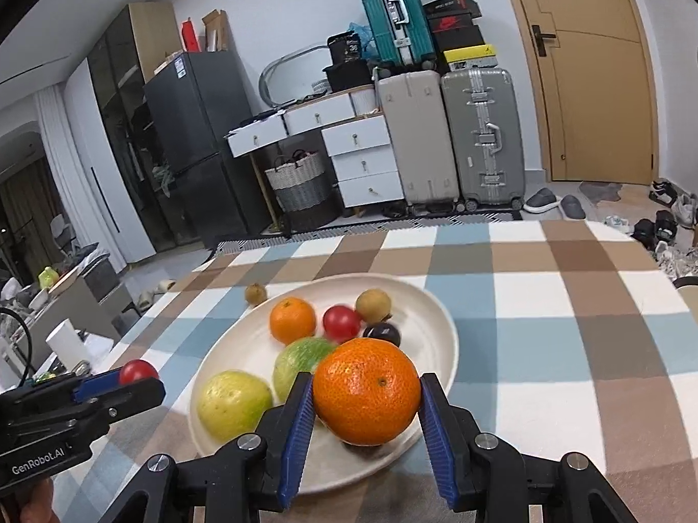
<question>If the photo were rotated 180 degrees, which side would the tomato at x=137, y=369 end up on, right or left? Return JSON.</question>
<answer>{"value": "right"}</answer>
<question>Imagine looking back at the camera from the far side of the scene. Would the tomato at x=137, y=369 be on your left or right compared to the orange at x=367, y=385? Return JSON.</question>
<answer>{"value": "right"}</answer>
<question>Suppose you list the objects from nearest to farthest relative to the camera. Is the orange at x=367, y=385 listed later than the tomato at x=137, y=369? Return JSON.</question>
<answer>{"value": "no"}</answer>
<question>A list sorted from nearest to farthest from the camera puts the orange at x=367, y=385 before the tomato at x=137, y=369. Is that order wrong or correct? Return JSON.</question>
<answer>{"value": "correct"}</answer>
